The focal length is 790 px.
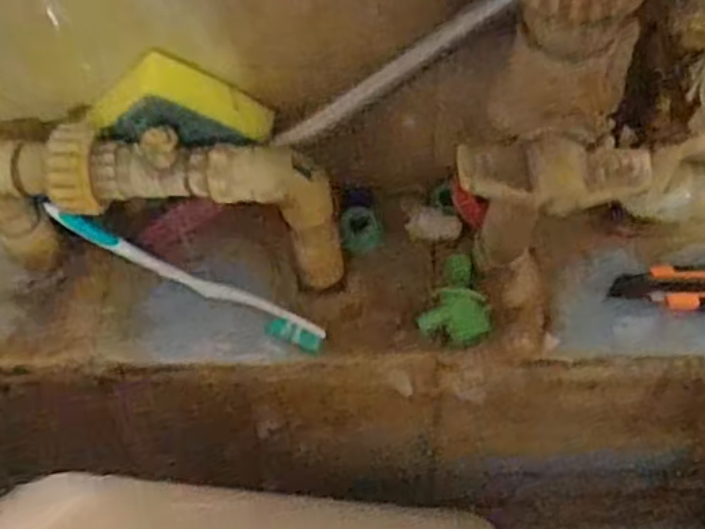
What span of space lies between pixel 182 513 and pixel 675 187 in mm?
349

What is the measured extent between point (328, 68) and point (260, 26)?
0.144ft

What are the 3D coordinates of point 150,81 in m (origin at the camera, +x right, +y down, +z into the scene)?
(-0.101, -0.093, 0.422)

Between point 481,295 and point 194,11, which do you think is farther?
point 481,295

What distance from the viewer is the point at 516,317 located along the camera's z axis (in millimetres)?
494

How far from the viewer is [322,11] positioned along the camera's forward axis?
1.356 ft

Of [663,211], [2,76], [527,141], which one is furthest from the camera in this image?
[663,211]

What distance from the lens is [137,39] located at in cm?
42.6

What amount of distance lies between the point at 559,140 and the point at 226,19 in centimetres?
19.6

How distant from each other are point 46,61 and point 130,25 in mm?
58

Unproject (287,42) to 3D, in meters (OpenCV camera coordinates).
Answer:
(-0.032, -0.117, 0.427)

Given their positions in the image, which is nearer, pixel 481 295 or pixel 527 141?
pixel 527 141

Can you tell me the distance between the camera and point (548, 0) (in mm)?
255

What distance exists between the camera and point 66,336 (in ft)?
1.654

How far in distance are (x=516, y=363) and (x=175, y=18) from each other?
286 mm

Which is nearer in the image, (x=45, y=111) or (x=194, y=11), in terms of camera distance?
(x=194, y=11)

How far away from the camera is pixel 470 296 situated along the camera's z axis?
0.483 meters

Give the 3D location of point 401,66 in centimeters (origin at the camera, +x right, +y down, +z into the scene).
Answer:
(2.6, -10.1, 40.5)

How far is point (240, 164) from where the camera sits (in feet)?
1.375

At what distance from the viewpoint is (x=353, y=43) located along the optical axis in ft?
1.404

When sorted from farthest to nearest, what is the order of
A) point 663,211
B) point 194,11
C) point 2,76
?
point 663,211, point 2,76, point 194,11

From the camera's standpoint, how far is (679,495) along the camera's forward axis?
65.1 cm

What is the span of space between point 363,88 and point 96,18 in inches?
5.34
